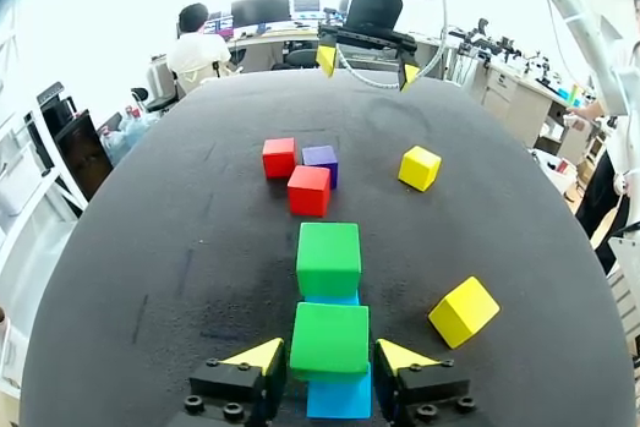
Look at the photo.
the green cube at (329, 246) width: 29mm
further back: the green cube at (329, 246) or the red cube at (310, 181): The red cube
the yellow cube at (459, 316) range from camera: 133mm
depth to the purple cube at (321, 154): 227mm
